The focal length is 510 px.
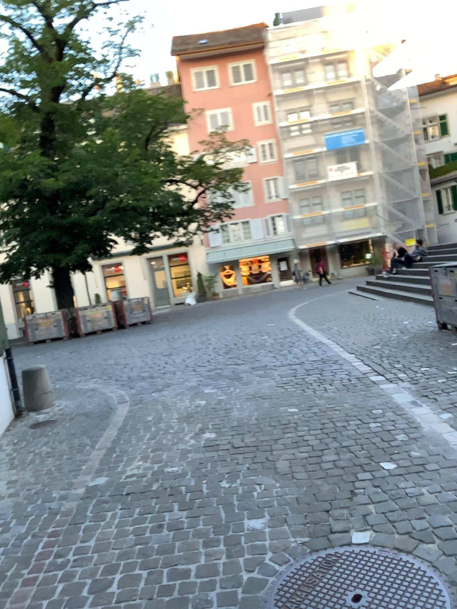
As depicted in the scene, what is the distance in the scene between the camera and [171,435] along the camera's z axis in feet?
13.7

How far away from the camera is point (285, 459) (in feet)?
11.3

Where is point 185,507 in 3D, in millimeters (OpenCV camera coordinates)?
(-240, 1200, 2930)

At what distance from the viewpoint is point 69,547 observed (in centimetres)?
266

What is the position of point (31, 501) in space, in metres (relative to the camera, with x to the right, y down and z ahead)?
(-1.25, 1.30, 3.25)

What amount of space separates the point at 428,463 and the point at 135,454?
207 centimetres

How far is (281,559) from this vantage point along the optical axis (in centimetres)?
231

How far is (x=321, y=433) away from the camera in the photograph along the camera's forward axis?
12.7 feet

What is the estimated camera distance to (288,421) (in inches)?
167

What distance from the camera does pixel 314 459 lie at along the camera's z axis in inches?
133

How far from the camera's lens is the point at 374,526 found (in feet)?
8.12

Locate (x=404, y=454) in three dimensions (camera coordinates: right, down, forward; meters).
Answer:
(1.13, 1.00, 3.26)

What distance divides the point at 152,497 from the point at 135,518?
0.25 meters

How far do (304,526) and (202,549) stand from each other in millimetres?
523

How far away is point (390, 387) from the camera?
189 inches
